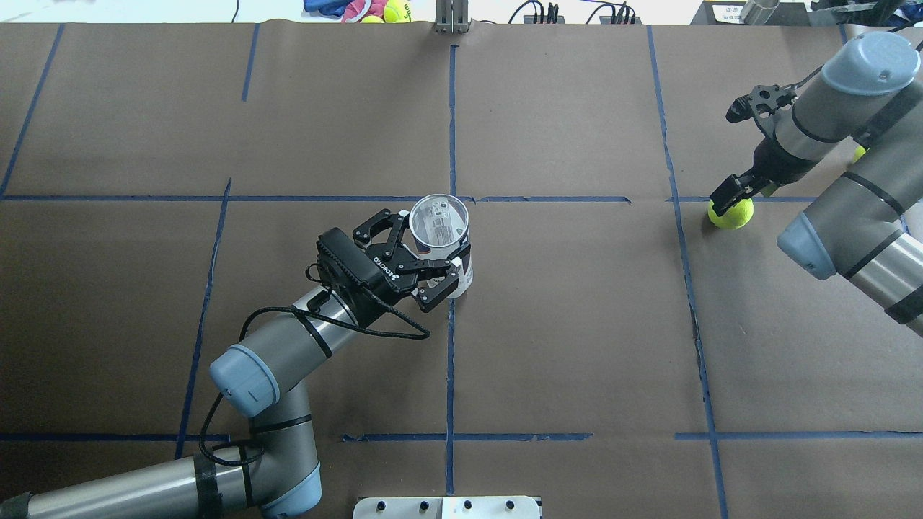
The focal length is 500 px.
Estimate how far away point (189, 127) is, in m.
0.943
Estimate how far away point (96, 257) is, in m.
0.853
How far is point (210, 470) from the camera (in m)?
0.569
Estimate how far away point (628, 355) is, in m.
0.800
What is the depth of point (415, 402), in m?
0.773
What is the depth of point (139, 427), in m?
0.754
